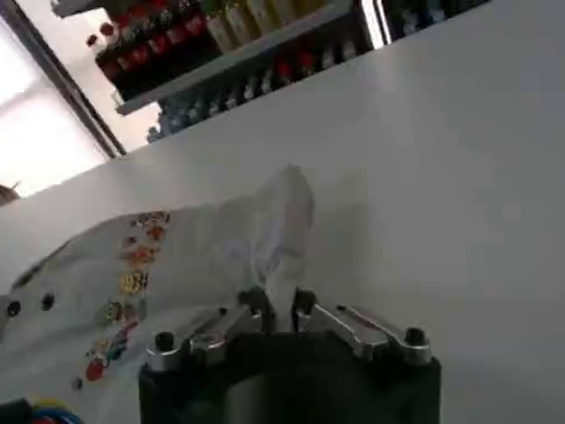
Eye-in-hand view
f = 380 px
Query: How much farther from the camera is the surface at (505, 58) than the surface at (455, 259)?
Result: About 0.141m.
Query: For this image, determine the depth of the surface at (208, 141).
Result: Somewhere near 0.501m.
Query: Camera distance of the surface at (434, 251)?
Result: About 0.213m from the camera.
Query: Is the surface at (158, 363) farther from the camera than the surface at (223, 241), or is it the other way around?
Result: The surface at (223, 241) is farther.
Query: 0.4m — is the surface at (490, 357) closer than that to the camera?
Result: yes
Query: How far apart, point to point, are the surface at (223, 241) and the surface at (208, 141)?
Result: Estimated: 0.244m.
